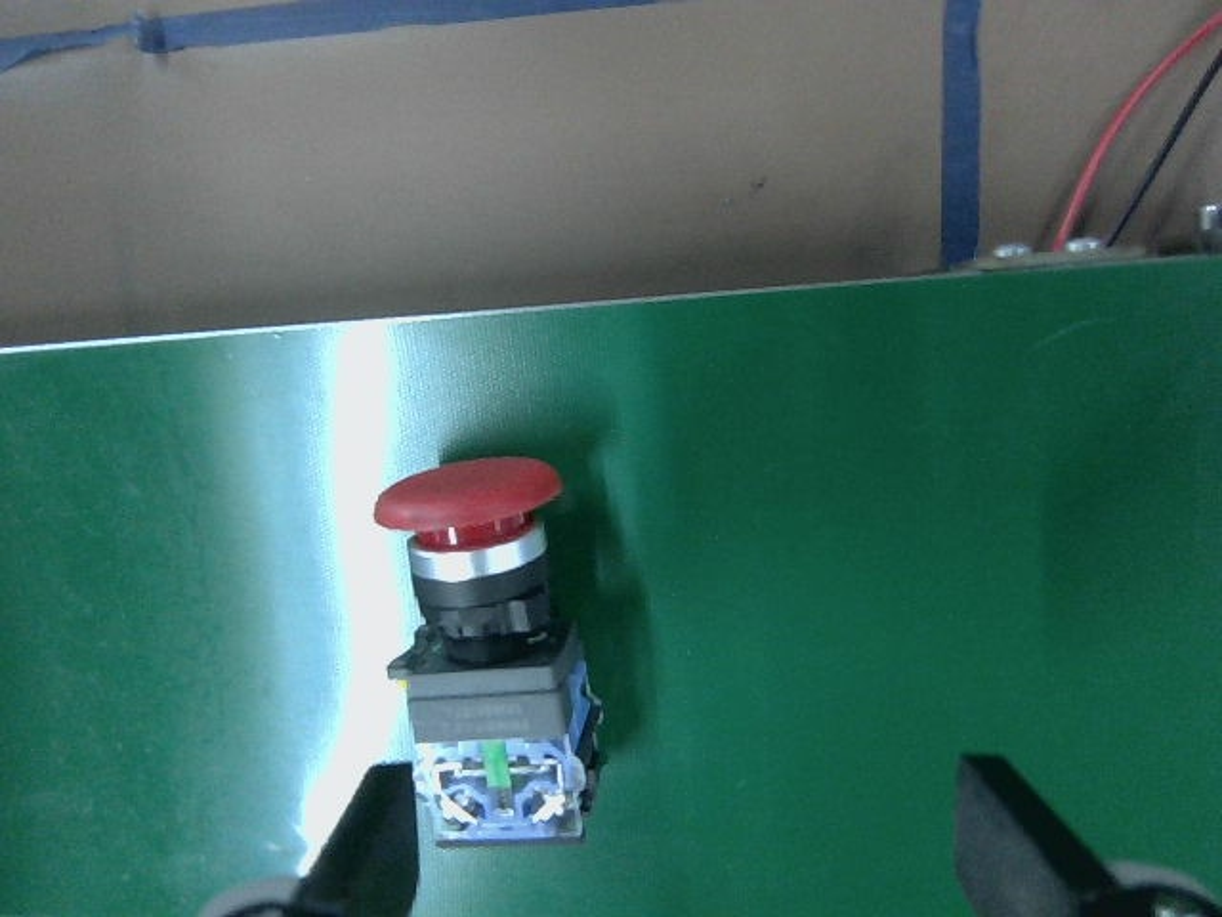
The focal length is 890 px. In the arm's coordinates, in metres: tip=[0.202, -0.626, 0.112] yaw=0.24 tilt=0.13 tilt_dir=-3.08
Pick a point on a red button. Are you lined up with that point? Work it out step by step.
Red button: at (461, 505)
Where the gripper would land: (692, 688)
Error right in the picture: about -0.044 m
Error up in the picture: about 0.048 m
Picture right, in the arm's axes = (cos(yaw), sin(yaw)) = (cos(0.24), sin(0.24)) = (0.971, 0.238)
Picture up, in the arm's axes = (-sin(yaw), cos(yaw)) = (-0.238, 0.971)
Move = error right * picture right + error up * picture up = -0.044 * (0.971, 0.238) + 0.048 * (-0.238, 0.971) = (-0.054, 0.036) m
Goal = tip + move = (0.202, -0.626) + (-0.054, 0.036) = (0.148, -0.590) m
Distance to move = sqrt((-0.054)^2 + 0.036^2) = 0.065 m
Lined up (within 0.02 m)? 0.065 >= 0.02, so no
